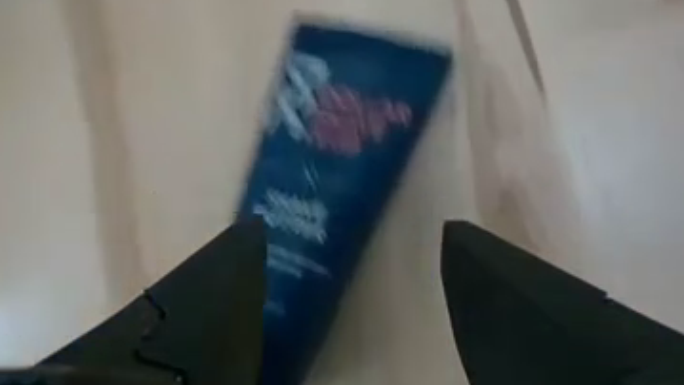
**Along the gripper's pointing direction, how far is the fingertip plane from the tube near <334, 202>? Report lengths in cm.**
It's 3.5 cm.

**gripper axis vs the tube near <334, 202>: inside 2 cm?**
yes

